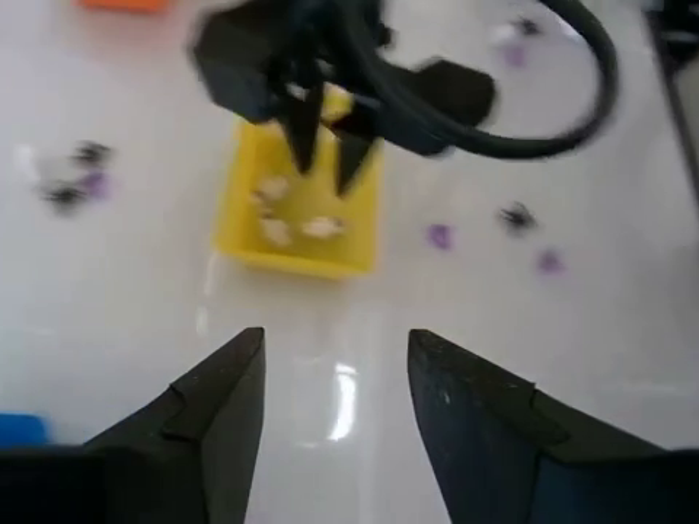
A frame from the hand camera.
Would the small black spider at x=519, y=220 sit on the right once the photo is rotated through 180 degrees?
no

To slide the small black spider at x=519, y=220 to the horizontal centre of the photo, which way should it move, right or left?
left

